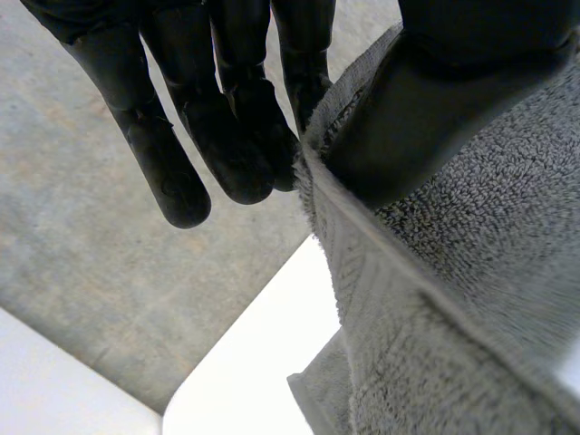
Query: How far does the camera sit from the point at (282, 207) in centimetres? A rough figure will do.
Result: Approximately 67 centimetres
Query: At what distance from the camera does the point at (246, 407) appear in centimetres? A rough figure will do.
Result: Approximately 45 centimetres
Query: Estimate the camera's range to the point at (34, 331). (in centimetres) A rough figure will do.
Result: Approximately 55 centimetres
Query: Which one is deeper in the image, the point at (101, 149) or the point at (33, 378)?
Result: The point at (101, 149)
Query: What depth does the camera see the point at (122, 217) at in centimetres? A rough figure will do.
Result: Approximately 58 centimetres
